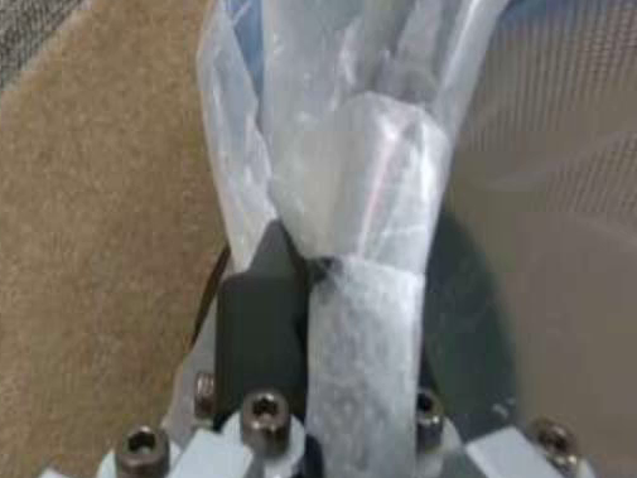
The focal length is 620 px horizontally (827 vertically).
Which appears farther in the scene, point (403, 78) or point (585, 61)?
point (585, 61)

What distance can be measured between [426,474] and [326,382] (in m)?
0.020

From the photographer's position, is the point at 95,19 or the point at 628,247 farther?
the point at 95,19

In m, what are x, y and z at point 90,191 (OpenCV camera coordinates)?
(-0.148, -0.023, 0.383)

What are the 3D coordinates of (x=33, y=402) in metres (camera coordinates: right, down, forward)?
(-0.171, 0.074, 0.348)

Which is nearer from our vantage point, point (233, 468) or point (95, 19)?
point (233, 468)

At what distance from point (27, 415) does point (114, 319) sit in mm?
68

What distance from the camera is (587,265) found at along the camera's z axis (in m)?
0.258

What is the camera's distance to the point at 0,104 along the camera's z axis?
0.367m

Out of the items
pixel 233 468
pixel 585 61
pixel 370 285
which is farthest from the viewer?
pixel 585 61

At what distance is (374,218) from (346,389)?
25 mm

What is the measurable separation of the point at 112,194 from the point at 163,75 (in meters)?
0.075

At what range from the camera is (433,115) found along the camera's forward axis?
0.123 meters

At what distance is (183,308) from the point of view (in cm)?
39.9

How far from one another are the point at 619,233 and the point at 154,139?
0.280 m

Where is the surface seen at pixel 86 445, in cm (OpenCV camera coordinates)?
(-14.2, 9.5, 35.8)

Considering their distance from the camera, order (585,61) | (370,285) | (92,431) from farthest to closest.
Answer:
(92,431), (585,61), (370,285)

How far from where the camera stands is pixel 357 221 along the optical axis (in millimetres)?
115

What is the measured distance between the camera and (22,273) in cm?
35.6

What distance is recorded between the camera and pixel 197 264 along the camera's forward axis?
0.408 m

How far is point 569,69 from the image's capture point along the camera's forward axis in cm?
23.5

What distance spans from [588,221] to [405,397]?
6.96 inches

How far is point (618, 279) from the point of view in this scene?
0.252 metres
